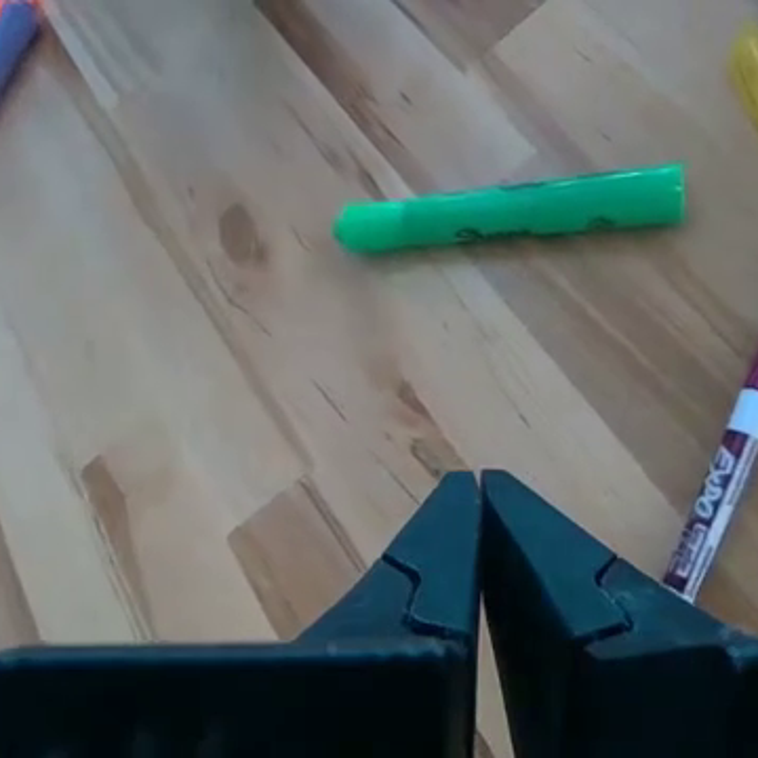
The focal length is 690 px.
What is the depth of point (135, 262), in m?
0.298
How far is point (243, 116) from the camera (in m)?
0.299
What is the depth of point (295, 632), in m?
0.234
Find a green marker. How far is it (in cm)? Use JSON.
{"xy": [632, 198], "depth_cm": 21.9}
